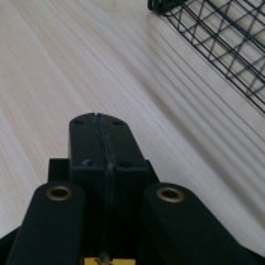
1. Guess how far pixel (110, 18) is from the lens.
19.8cm
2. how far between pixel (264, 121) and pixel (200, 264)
13.0cm
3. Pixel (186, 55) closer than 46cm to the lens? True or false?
true
